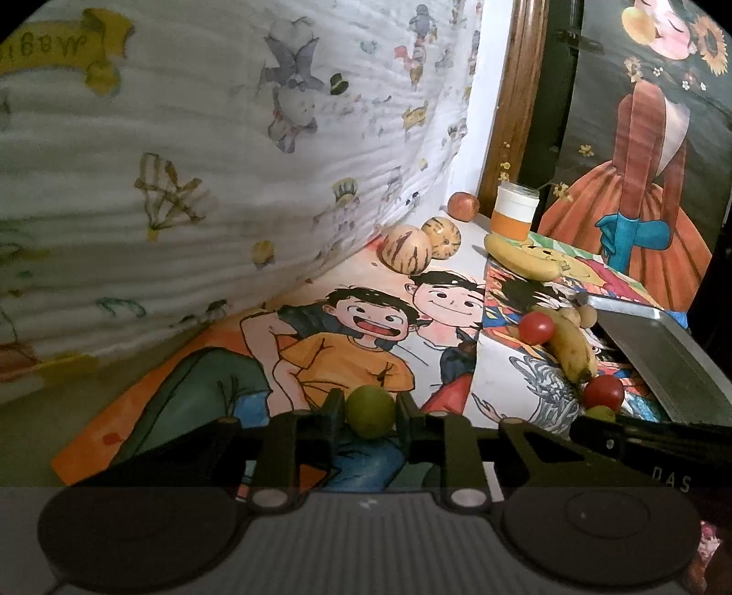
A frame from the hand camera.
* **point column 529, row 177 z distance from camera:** 31.2 in.
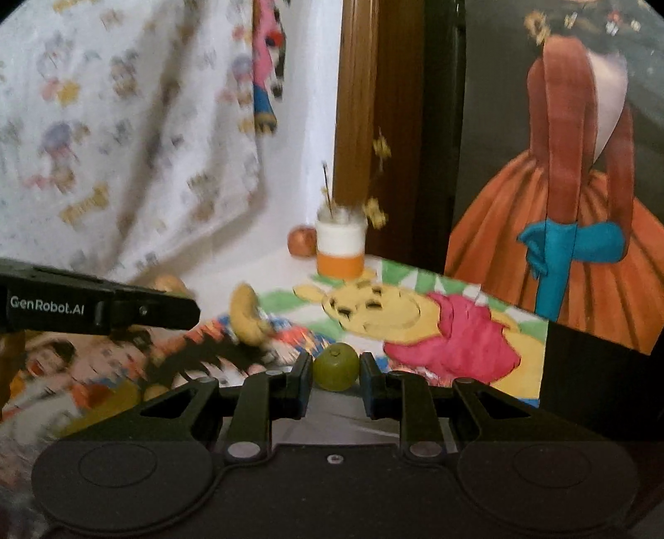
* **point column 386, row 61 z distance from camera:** 18.0 in.
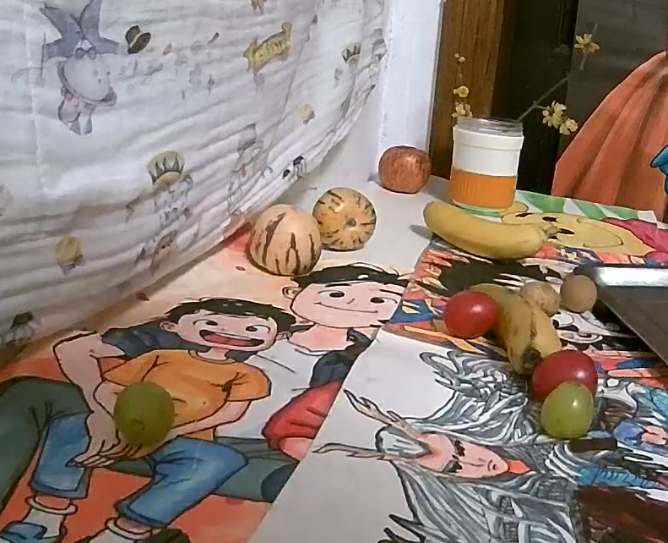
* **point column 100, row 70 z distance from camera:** 10.6 in.
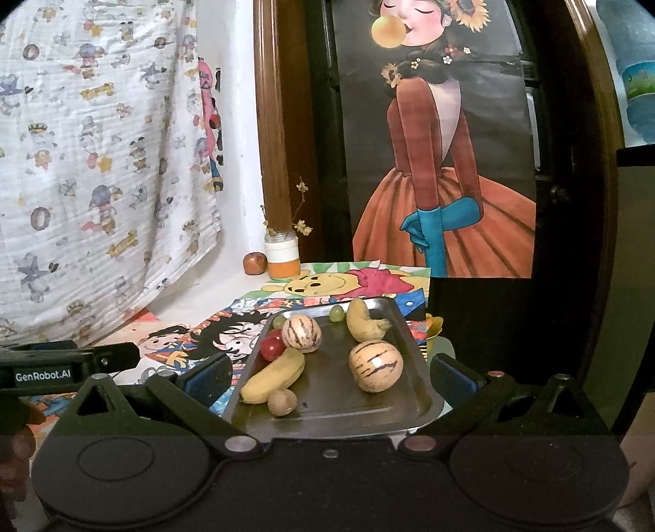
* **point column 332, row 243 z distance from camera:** 39.9 in.
